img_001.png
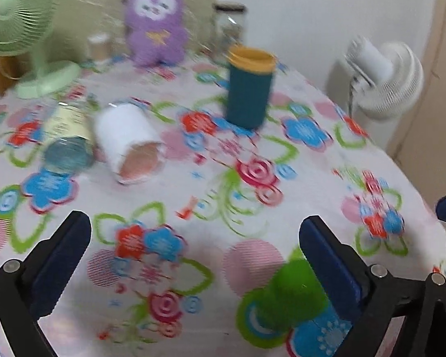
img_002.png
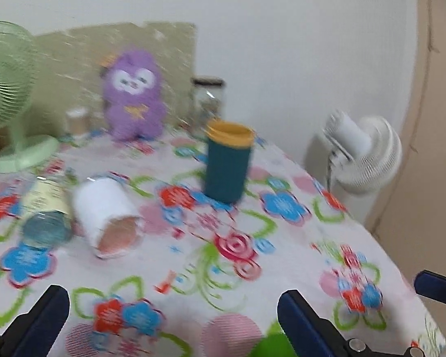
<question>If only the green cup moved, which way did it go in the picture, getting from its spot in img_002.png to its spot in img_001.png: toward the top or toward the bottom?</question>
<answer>toward the top</answer>
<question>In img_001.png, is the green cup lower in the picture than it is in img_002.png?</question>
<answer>no</answer>
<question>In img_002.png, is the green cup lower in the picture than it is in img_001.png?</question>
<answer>yes</answer>
